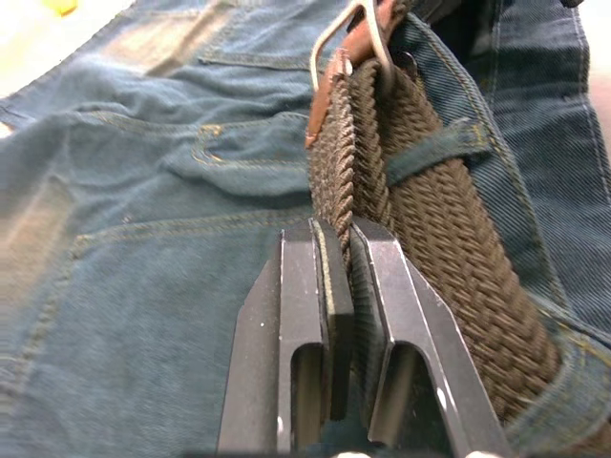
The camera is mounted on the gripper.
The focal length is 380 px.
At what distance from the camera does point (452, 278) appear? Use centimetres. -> 10.4 cm
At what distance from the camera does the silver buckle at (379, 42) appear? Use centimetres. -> 13.3 cm
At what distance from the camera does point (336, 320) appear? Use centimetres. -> 6.3 cm
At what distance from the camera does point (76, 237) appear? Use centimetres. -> 24.1 cm
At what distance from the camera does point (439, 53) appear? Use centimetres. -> 14.5 cm
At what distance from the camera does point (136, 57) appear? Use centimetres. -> 37.5 cm
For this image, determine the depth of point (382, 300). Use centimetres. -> 6.4 cm
